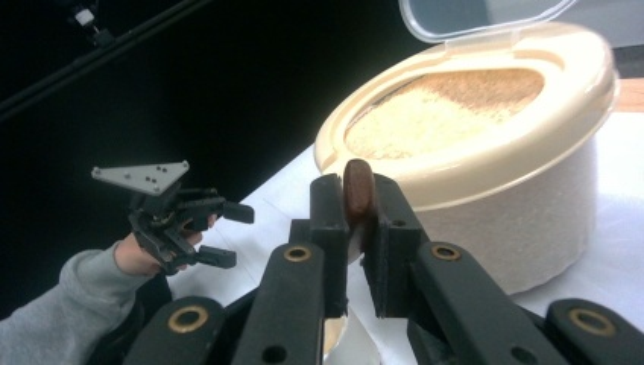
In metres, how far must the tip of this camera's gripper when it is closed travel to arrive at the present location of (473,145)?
0.095

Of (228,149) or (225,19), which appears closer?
(225,19)

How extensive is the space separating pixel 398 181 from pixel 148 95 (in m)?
1.097

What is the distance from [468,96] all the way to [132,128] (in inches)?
42.45

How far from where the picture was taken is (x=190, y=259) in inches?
13.94

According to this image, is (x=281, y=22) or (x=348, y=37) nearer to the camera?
(x=281, y=22)

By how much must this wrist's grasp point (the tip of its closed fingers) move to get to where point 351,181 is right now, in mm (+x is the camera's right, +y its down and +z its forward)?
(0, -7, -18)

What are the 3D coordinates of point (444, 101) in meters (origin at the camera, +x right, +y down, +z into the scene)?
(0.104, -0.069, 0.280)

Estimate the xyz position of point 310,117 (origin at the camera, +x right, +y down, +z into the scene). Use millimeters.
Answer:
(-46, -271, 1399)

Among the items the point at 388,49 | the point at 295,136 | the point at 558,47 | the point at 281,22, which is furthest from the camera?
the point at 388,49

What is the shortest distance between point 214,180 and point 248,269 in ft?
2.830

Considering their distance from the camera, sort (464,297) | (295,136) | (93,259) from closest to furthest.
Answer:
(464,297) → (93,259) → (295,136)

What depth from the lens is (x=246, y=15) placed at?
1.157 metres

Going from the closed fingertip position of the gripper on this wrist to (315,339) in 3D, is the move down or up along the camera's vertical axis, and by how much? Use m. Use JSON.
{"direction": "down", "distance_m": 0.017}

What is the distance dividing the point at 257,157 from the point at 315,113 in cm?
31.3

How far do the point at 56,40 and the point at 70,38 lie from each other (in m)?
0.032

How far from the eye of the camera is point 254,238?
0.497m

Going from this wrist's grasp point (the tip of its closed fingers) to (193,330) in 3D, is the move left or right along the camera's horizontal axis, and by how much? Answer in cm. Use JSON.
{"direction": "left", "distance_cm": 3.0}

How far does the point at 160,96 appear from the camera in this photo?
3.529 feet

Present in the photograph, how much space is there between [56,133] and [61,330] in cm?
78.8

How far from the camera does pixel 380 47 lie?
1.484 m

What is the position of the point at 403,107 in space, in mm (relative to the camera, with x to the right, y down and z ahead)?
(72, -66, 291)

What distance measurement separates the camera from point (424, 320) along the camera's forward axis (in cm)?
7.2

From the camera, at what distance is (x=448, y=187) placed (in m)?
0.172

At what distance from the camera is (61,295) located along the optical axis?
0.392 m

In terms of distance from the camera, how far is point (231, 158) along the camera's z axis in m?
1.259

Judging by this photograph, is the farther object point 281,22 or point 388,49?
point 388,49
